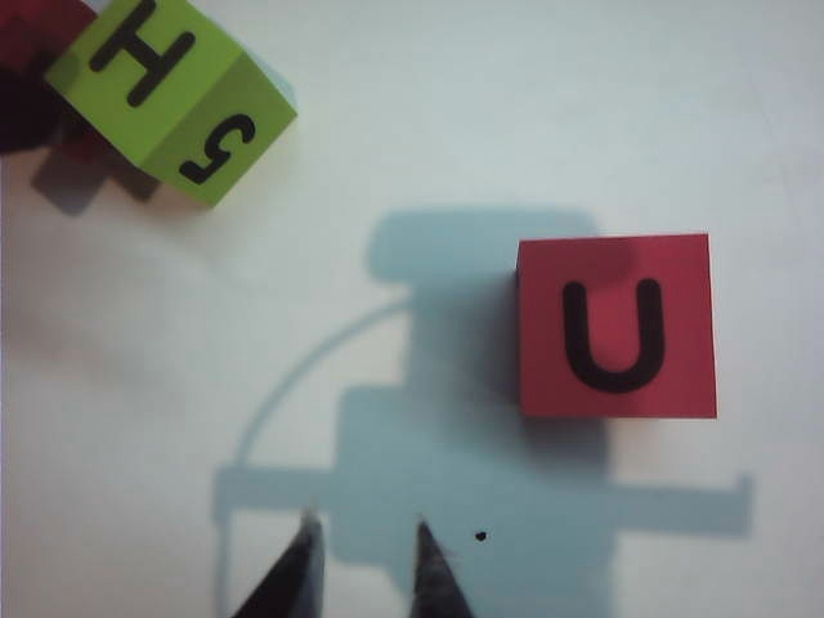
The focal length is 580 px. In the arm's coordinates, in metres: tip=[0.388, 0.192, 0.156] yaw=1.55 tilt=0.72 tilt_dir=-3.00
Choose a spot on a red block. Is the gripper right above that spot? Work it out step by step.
Red block: at (613, 309)
Going straight down, the gripper lands at: (445, 463)
Gap right in the image: about 0.052 m
Gap up in the image: about 0.047 m
Image right, in the arm's axes = (cos(yaw), sin(yaw)) = (cos(1.55), sin(1.55)) = (0.021, 1.000)
Image up, in the arm's axes = (-sin(yaw), cos(yaw)) = (-1.000, 0.021)
Move = gap right * image right + gap up * image up = 0.052 * (0.021, 1.000) + 0.047 * (-1.000, 0.021) = (-0.046, 0.053) m
New position = tip + move = (0.388, 0.192) + (-0.046, 0.053) = (0.342, 0.245) m
Distance to move = sqrt((-0.046)^2 + 0.053^2) = 0.070 m
Lined up (within 0.02 m)? 0.070 >= 0.02, so no
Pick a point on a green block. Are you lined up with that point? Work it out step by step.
Green block: at (152, 74)
Going straight down, the gripper lands at: (445, 463)
Gap right in the image: about -0.091 m
Gap up in the image: about 0.124 m
Image right, in the arm's axes = (cos(yaw), sin(yaw)) = (cos(1.55), sin(1.55)) = (0.021, 1.000)
Image up, in the arm's axes = (-sin(yaw), cos(yaw)) = (-1.000, 0.021)
Move = gap right * image right + gap up * image up = -0.091 * (0.021, 1.000) + 0.124 * (-1.000, 0.021) = (-0.126, -0.088) m
New position = tip + move = (0.388, 0.192) + (-0.126, -0.088) = (0.262, 0.104) m
Distance to move = sqrt((-0.126)^2 + (-0.088)^2) = 0.154 m
Lined up (within 0.02 m)? 0.154 >= 0.02, so no
